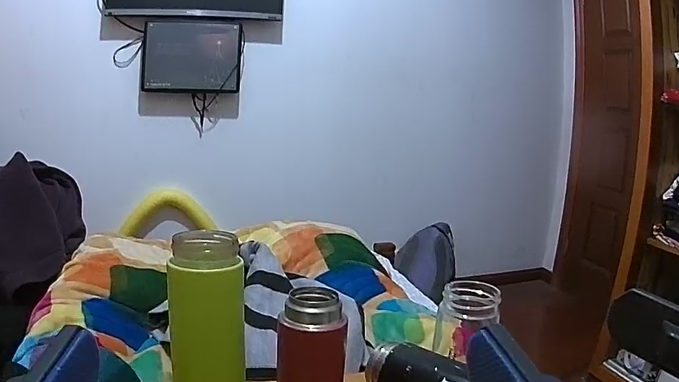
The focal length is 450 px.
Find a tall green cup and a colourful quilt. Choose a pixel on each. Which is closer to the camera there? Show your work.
Tall green cup: pixel (205, 268), depth ≈ 32.3 cm
Colourful quilt: pixel (109, 288), depth ≈ 84.1 cm
Compare the depths: 32.3 < 84.1
Answer: tall green cup
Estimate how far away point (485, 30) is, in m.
2.046
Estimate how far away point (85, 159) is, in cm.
174.6
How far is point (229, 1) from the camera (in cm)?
169.3
